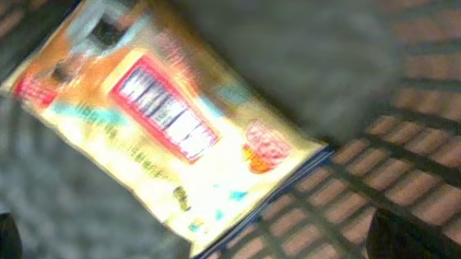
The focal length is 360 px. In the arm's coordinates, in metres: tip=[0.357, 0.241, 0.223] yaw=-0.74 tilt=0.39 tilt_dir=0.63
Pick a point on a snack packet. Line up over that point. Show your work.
Snack packet: pixel (126, 84)
Spot straight below the gripper: (177, 133)
Gap right in the picture ≈ -0.038 m
Gap up in the picture ≈ 0.036 m
Picture right, in the arm's axes = (cos(yaw), sin(yaw)) = (cos(-0.74), sin(-0.74)) = (0.738, -0.674)
Picture up, in the arm's axes = (-sin(yaw), cos(yaw)) = (0.674, 0.738)
Move = gap right × picture right + gap up × picture up = -0.038 × (0.738, -0.674) + 0.036 × (0.674, 0.738) = (-0.004, 0.052) m
New position = tip + move = (0.357, 0.241) + (-0.004, 0.052) = (0.353, 0.293) m
Length of the move = √((-0.004)² + 0.052²) = 0.052 m
Lined up to begin with (within 0.02 m)? 0.052 ≥ 0.02, so no
